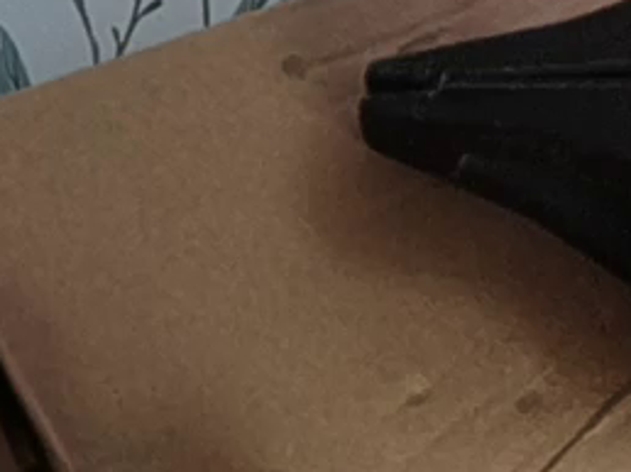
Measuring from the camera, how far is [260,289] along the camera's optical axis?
0.12 meters

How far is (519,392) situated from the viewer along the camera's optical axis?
5.12 inches

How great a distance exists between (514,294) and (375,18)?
5.5 cm

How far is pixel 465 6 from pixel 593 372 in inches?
2.90

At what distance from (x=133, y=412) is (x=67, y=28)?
116 millimetres

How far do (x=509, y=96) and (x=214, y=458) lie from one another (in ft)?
0.20

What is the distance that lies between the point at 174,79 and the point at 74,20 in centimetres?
7.6

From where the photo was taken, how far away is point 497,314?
134mm

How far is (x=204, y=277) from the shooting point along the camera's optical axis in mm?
117

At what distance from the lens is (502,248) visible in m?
0.14

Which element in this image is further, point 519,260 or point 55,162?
point 519,260

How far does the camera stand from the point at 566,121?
107mm

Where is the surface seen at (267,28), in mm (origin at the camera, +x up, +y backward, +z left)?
(35, -138, 8)

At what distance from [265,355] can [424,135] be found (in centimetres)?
4.0

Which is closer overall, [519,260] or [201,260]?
[201,260]

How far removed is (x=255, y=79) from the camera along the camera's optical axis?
5.23 inches

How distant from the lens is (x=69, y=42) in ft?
0.62

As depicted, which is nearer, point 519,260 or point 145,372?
point 145,372

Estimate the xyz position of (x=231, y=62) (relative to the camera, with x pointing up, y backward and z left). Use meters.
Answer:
(0.028, -0.132, 0.014)

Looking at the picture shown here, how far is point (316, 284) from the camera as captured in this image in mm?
124

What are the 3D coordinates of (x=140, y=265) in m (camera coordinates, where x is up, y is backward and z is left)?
(-0.004, -0.114, 0.024)
